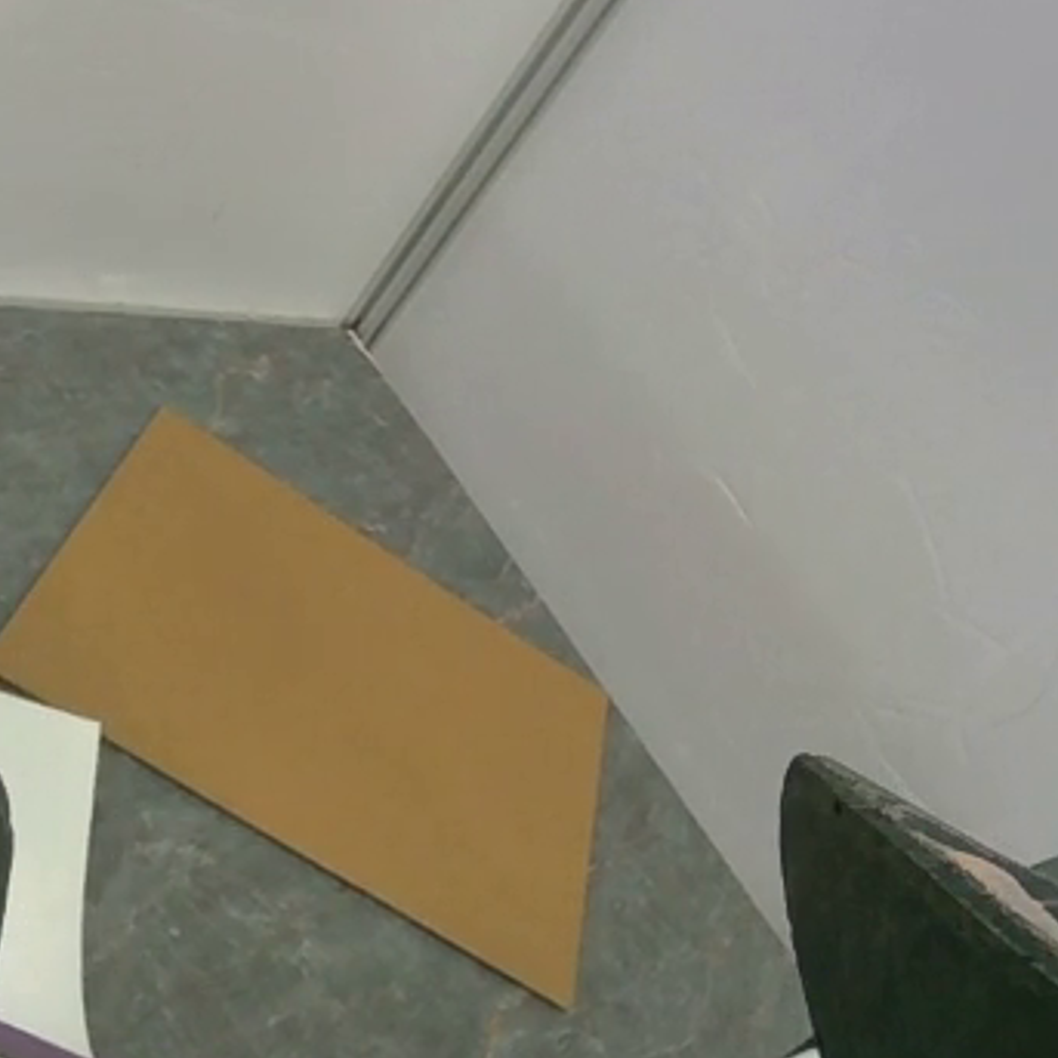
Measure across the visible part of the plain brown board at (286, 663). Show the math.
Physical size ≈ 40.2 cm
Opposite edges: (72, 536), (590, 842)
Size in the image = sqrt((590 - 72)^2 + (842 - 536)^2) = 602 px
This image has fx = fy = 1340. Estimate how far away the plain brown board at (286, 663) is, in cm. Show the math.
Depth = focal length * physical size / size in the image = 1340 * 40.2 / 602 = 89.5 cm
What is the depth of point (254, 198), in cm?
103.6
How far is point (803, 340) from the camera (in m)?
0.959
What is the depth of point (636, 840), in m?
0.957
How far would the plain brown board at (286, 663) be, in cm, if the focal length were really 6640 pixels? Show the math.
Depth = focal length * physical size / size in the image = 6640 * 40.2 / 602 = 443.4 cm
